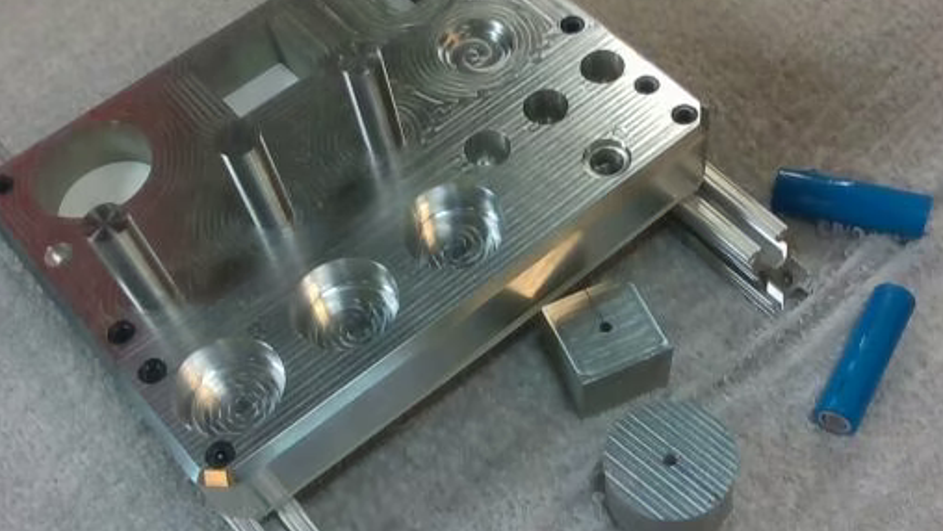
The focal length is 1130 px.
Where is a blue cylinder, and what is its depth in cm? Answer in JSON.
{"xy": [886, 314], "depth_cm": 45.1}
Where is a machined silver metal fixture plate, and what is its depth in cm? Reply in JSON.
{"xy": [288, 231], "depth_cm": 43.9}
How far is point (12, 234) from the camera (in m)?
0.447
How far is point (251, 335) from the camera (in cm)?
41.9
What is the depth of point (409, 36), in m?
0.484
